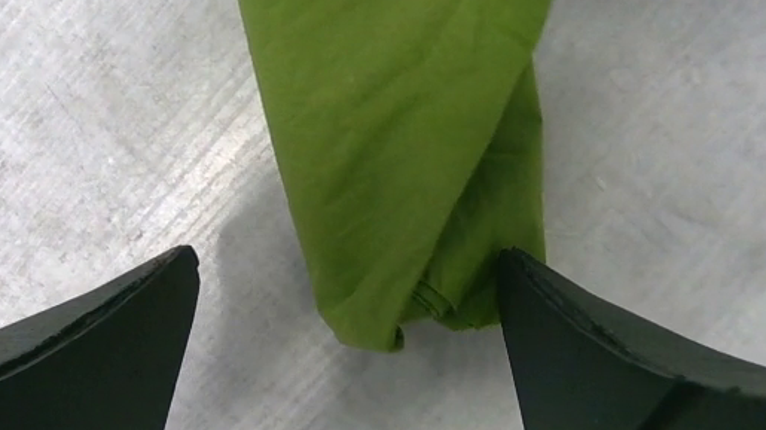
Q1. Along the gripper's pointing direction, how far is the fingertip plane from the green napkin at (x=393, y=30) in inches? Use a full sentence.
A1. The along-axis distance from the fingertips to the green napkin works out to 1.1 inches.

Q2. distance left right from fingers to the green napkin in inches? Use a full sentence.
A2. Taken left-right from the claw, the green napkin is located 0.4 inches right.

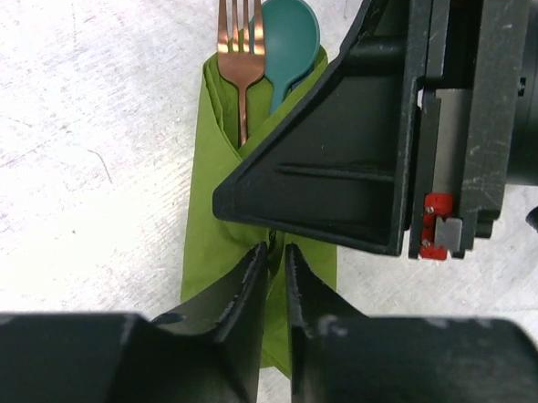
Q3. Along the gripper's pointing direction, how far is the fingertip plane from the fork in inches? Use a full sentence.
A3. The along-axis distance from the fingertips to the fork works out to 4.3 inches.

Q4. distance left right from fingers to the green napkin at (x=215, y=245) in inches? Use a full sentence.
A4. Taken left-right from the claw, the green napkin is located 1.3 inches left.

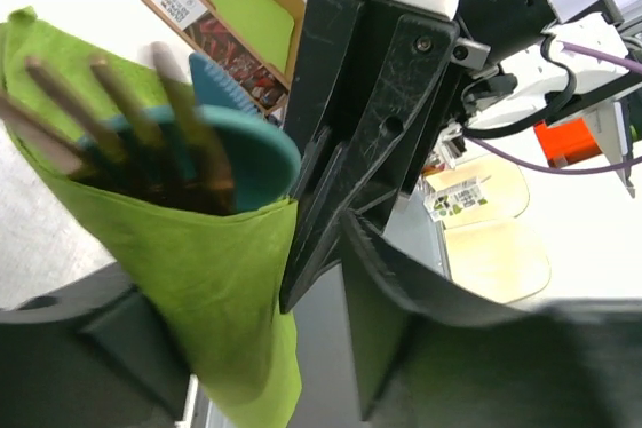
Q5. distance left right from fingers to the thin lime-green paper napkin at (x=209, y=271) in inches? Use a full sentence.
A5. Taken left-right from the claw, the thin lime-green paper napkin at (x=209, y=271) is located 0.4 inches left.

